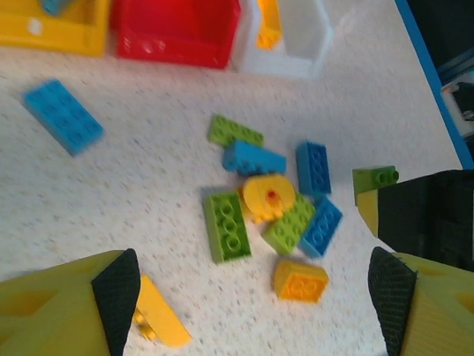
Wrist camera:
how far in front of the tool tip is the green brick near x=221, y=208, along the approach
Measure in cm. Format: JSON
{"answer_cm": 19.9}
Which way should I jog the tool to line it up with the green brick near x=221, y=208, left or right? Format: JSON
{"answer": "left"}
how far ahead along the gripper direction is the blue brick near x=49, y=102
Measure in cm. Format: JSON
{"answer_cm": 20.4}
With respect to the gripper, is the blue brick near x=49, y=102 located on the left or on the right? Format: JSON
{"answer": "left"}
